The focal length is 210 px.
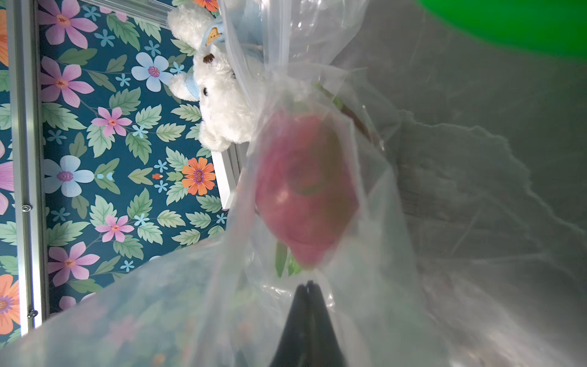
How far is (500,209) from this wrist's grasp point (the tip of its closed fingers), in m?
0.104

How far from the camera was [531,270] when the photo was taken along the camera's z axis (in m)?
0.092

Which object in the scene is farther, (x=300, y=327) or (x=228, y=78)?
(x=228, y=78)

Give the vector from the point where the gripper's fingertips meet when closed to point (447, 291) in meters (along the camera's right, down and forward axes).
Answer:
(0.085, 0.011, 0.025)

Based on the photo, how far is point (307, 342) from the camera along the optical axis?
64 mm

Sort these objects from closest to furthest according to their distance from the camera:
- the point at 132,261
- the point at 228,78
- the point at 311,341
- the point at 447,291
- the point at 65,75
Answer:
the point at 311,341 → the point at 447,291 → the point at 228,78 → the point at 65,75 → the point at 132,261

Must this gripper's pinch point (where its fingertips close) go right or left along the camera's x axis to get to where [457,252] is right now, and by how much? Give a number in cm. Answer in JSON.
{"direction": "right", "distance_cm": 8.8}

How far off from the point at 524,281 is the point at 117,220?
71.9cm

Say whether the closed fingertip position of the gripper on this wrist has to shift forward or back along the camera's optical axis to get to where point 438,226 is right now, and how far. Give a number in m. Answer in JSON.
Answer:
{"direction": "forward", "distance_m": 0.029}

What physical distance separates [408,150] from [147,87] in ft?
2.105

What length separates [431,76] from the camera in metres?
0.128

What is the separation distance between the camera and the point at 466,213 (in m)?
0.113

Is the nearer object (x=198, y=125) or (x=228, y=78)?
(x=228, y=78)

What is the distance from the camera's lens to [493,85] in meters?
0.103

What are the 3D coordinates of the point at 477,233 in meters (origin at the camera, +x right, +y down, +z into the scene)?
(0.093, 0.027, 0.109)

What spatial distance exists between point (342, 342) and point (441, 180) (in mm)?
113

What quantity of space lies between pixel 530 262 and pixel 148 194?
68.9 centimetres

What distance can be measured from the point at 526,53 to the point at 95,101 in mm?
713

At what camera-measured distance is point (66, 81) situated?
17.91 inches

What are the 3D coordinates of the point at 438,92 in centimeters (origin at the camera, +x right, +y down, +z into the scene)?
(8.3, -4.9, 12.4)

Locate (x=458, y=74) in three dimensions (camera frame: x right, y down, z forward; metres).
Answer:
(0.088, -0.055, 0.115)

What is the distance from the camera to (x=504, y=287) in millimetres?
100

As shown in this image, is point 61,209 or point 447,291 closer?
point 447,291

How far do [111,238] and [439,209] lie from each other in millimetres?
704

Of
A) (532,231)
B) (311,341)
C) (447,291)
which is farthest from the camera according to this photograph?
(447,291)

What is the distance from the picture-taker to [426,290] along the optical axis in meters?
0.131

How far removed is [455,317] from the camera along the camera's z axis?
0.385 ft
